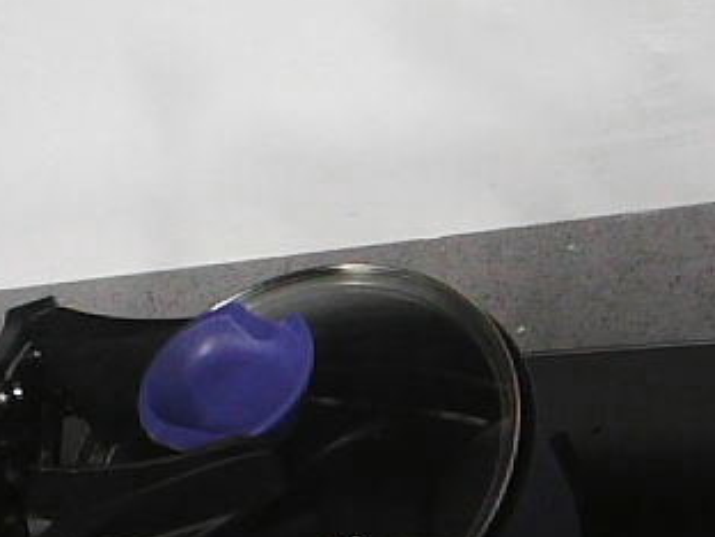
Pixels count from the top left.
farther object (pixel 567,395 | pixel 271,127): pixel 271,127
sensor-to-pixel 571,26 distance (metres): 0.55
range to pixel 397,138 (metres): 0.63
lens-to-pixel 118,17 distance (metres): 0.61
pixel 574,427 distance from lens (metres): 0.54
